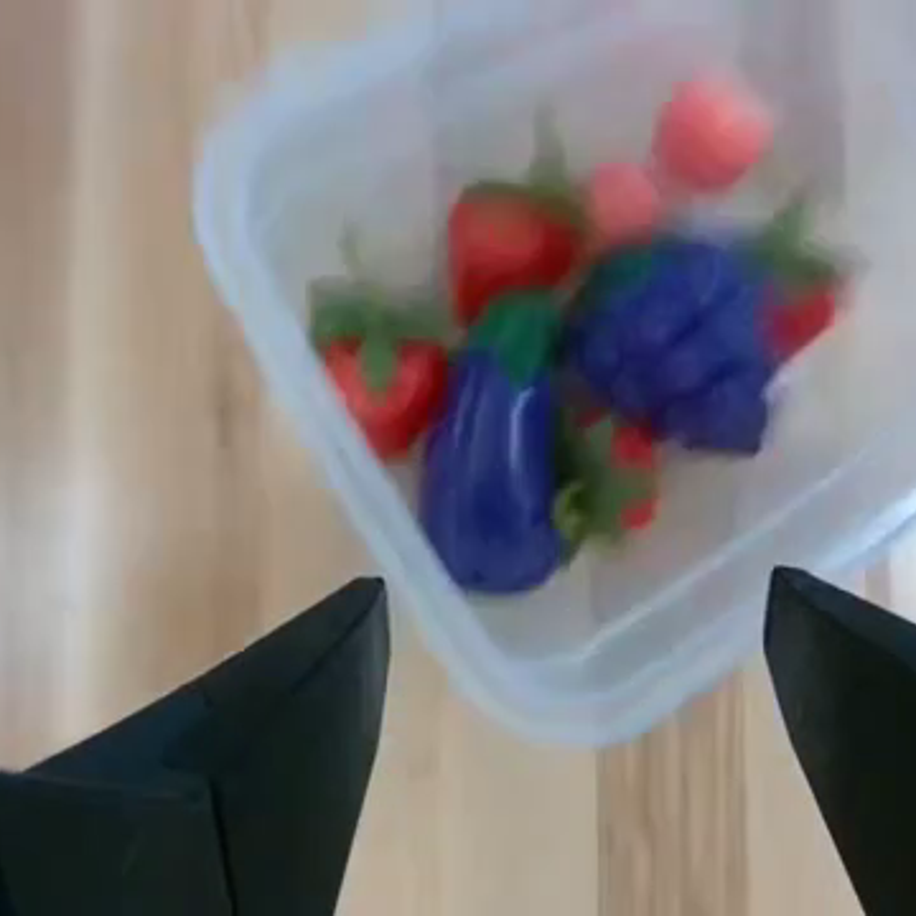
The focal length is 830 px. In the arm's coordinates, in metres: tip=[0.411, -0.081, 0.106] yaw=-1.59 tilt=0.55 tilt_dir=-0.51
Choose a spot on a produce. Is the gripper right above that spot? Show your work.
Produce: pixel (581, 357)
Spot straight below the gripper: (421, 595)
Offset right in the picture ≈ 0.032 m
Offset up in the picture ≈ 0.057 m
Picture right, in the arm's axes = (cos(yaw), sin(yaw)) = (cos(-1.59), sin(-1.59)) = (-0.019, -1.000)
Picture up, in the arm's axes = (-sin(yaw), cos(yaw)) = (1.000, -0.019)
Move = offset right * picture right + offset up * picture up = 0.032 * (-0.019, -1.000) + 0.057 * (1.000, -0.019) = (0.056, -0.033) m
Goal = tip + move = (0.411, -0.081) + (0.056, -0.033) = (0.467, -0.114) m
Distance to move = sqrt(0.056^2 + (-0.033)^2) = 0.065 m
Lined up (within 0.02 m)? 0.065 >= 0.02, so no
